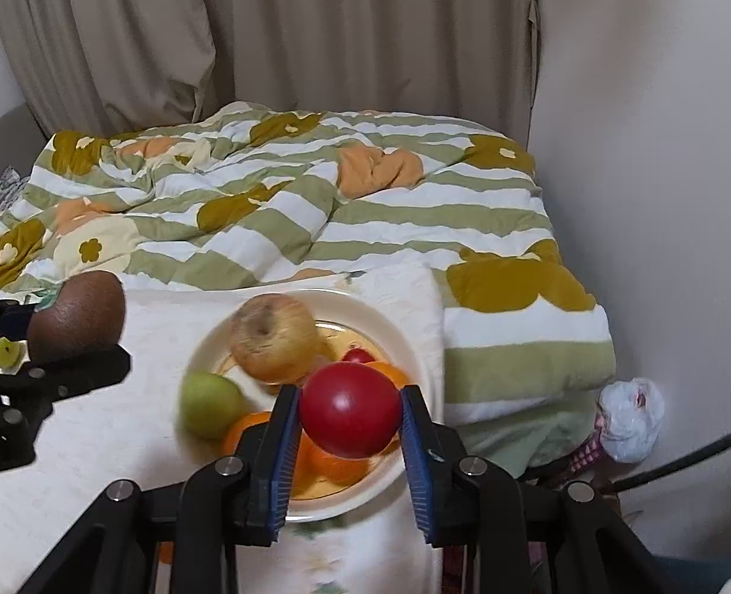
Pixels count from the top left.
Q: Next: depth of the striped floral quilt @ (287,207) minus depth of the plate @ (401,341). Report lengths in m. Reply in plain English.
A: The striped floral quilt @ (287,207) is 0.403 meters farther back.
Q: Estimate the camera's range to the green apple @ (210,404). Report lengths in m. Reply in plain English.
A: Roughly 0.233 meters from the viewpoint.
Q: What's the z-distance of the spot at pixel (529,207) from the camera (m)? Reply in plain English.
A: Close to 0.732 meters.
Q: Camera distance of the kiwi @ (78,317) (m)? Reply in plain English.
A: Maybe 0.120 meters.
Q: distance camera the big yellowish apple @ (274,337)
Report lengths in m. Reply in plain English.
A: Approximately 0.257 meters.
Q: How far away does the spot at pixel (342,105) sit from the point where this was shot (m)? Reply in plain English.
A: 1.264 meters.
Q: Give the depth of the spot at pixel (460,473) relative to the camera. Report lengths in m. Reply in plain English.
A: Looks like 0.069 meters.
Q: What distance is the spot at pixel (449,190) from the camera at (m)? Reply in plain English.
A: It's roughly 0.792 meters from the lens.
